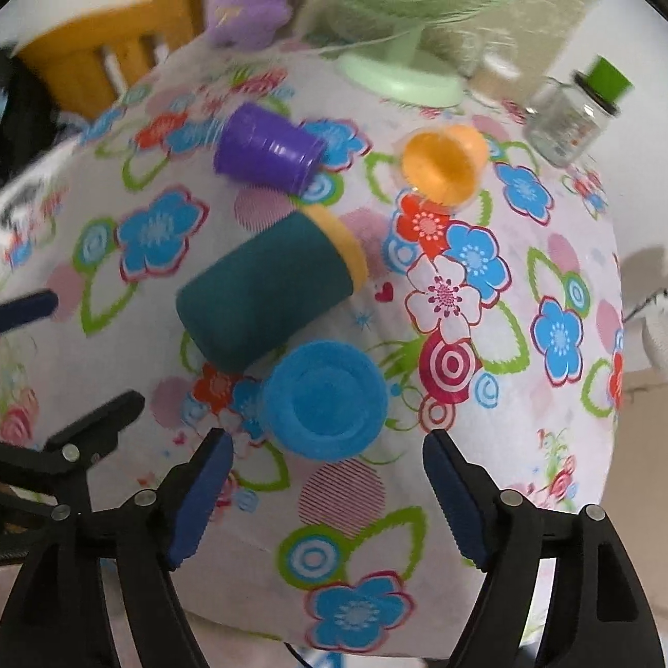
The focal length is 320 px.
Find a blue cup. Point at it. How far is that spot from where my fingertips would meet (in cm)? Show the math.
Where the fingertips would meet: pixel (330, 438), depth ≈ 12.9 cm
Blue cup: pixel (325, 401), depth ≈ 13.5 cm
Ahead = object depth − fingertip depth = 13.5 − 12.9 = 0.6 cm
Right of the fingertips ≈ -0.2 cm
Down from the fingertips ≈ -1.5 cm
Total distance = √(ahead² + right² + down²) = √(0.6² + (-0.2)² + (-1.5)²) = 1.6 cm
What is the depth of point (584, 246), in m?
0.270
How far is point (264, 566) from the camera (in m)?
0.187
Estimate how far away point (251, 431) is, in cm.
20.6
